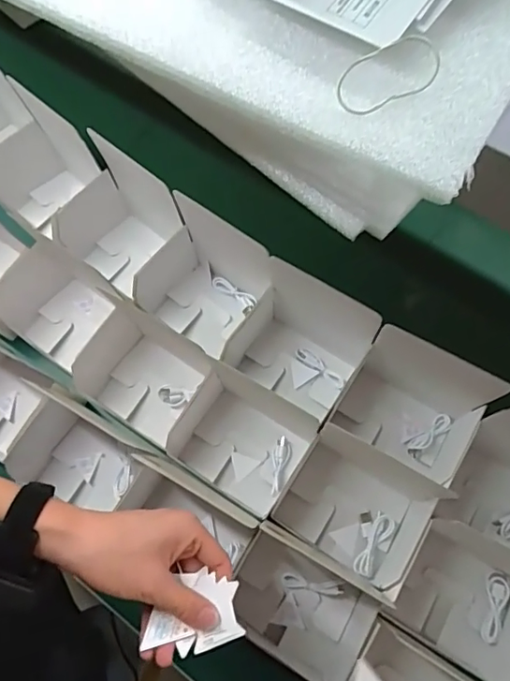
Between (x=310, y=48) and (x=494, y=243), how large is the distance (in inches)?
30.46

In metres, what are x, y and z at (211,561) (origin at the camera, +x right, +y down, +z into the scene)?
(-0.035, 0.180, 0.427)

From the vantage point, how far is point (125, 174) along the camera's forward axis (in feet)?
2.297

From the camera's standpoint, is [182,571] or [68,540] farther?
[182,571]

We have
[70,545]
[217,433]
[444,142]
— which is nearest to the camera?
[444,142]

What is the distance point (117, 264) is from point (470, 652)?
691 mm

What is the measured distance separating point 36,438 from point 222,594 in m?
0.403

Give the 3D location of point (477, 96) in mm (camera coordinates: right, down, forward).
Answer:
(100, -109, 238)

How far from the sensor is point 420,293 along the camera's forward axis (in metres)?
0.763

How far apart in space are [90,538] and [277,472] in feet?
1.067

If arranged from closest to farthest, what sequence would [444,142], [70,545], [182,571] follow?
[444,142]
[70,545]
[182,571]

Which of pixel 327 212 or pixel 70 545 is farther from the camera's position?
pixel 70 545

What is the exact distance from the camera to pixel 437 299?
76.8 centimetres

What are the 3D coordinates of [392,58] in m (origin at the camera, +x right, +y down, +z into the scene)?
(0.062, -0.127, 0.238)

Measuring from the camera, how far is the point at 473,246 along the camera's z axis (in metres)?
0.931

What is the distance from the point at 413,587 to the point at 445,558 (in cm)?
5.3

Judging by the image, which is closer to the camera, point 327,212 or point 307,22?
point 307,22

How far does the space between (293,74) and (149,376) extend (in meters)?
0.541

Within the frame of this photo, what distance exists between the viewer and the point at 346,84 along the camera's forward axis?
0.775 feet

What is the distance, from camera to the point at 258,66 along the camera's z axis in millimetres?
247

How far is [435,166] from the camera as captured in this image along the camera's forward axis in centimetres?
22.7

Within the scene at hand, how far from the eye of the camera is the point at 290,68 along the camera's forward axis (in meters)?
0.246

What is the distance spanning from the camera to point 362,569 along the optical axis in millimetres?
640
